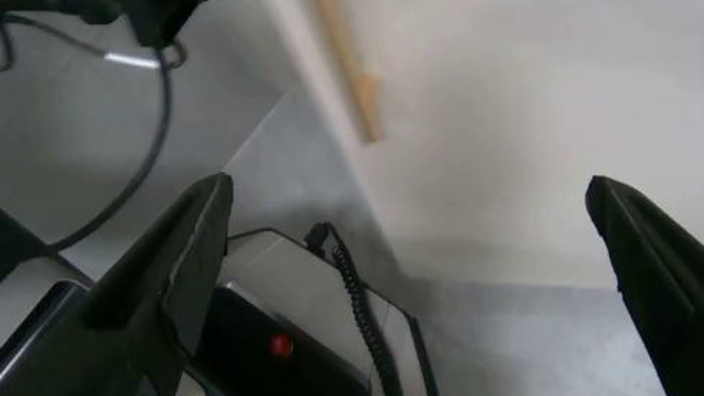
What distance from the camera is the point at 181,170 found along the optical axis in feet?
3.071

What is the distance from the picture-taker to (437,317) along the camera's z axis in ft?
2.619

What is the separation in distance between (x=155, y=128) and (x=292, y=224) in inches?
11.85

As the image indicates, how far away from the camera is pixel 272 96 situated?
1.038 metres

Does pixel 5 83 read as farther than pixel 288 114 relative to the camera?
No

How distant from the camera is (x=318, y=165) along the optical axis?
96.7 cm

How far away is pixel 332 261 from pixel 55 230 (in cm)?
47.6

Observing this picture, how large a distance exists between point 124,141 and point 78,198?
118 mm

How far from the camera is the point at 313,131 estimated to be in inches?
39.33

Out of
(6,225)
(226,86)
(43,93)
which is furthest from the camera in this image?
(226,86)

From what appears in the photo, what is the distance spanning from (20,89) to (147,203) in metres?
0.311

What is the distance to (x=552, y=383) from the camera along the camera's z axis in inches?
28.27

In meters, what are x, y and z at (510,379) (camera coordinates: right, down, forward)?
(0.255, 0.292, 0.735)

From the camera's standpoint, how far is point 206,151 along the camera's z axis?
0.964 m

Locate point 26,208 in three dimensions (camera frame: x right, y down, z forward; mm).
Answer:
(-487, 16, 727)

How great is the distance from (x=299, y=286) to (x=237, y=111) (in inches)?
19.03

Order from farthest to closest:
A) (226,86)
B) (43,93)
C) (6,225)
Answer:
(226,86), (43,93), (6,225)

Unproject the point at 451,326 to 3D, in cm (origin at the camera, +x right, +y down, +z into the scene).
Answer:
(17.1, 21.9, 78.8)

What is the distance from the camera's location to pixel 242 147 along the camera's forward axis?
103.2 cm

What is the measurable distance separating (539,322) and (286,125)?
633 mm

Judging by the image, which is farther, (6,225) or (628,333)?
(628,333)

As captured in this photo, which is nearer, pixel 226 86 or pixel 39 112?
pixel 39 112

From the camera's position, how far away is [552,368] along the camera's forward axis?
28.58 inches
